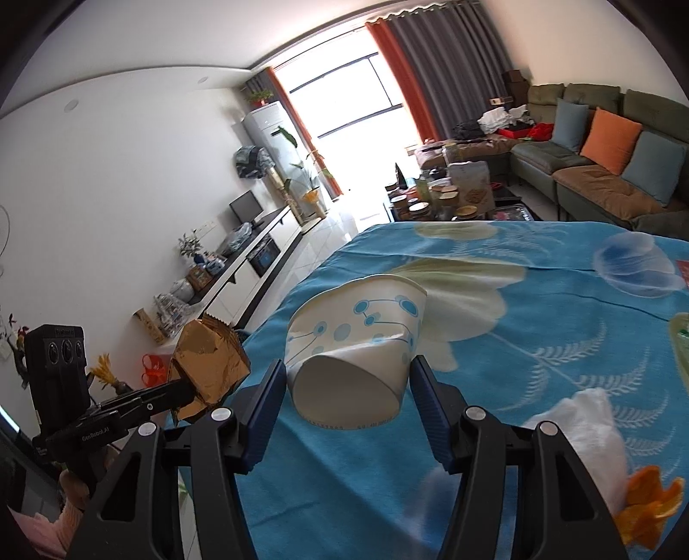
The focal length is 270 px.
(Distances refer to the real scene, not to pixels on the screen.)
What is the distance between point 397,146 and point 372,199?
3.280 feet

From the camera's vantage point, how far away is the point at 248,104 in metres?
2.663

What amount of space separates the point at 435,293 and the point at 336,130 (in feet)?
12.130

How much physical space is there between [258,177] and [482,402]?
3.228 m

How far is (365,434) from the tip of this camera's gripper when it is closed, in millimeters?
65

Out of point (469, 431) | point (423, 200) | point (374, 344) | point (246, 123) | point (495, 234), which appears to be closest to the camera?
point (469, 431)

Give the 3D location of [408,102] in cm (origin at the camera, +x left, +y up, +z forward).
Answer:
(-74.5, 238.3, 250.9)

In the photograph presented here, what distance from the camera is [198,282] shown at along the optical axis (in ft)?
5.745

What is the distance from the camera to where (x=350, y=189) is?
11.946 ft

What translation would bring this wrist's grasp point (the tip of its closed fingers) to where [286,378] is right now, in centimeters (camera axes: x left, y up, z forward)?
(2.8, 0.1, -1.6)

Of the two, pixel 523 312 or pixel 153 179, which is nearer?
pixel 523 312

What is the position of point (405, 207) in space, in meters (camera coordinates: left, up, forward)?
(-0.243, 0.374, 1.024)

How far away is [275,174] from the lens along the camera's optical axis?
2821mm

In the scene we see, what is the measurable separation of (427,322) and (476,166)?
3.019ft

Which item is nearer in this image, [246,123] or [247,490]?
[247,490]

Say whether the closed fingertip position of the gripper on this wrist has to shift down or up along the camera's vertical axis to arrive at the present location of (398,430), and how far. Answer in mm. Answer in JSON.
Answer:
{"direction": "down", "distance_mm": 50}

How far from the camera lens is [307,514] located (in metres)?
0.128

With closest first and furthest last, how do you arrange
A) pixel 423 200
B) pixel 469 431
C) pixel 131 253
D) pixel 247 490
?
pixel 469 431 < pixel 247 490 < pixel 423 200 < pixel 131 253

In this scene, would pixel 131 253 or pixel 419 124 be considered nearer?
pixel 131 253

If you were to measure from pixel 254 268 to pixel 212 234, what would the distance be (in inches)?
22.09

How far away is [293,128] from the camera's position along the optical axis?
2813 millimetres

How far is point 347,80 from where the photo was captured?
2579mm

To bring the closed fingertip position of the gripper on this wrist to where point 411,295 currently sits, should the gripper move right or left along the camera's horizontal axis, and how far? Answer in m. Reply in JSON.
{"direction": "right", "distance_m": 0.034}

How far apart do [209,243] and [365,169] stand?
2.419 m

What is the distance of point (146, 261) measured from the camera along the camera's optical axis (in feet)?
4.902

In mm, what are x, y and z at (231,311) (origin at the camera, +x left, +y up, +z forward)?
(844, -94, 1805)

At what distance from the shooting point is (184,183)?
1886mm
